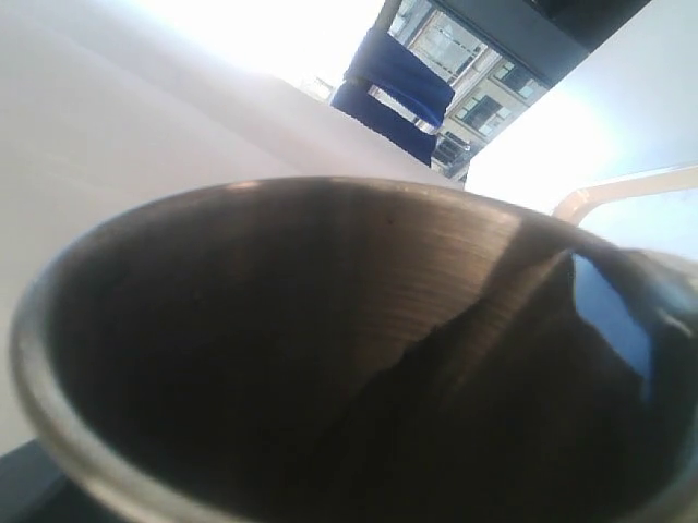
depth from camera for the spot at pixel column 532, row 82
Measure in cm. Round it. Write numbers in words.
Two hundred sixteen centimetres
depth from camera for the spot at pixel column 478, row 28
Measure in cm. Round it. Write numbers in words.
Two hundred twelve centimetres
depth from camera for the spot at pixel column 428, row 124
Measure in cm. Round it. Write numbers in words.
One hundred fifty-one centimetres
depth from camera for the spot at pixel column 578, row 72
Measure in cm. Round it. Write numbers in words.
Sixty centimetres
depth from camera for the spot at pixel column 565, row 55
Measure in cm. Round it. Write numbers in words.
Two hundred one centimetres
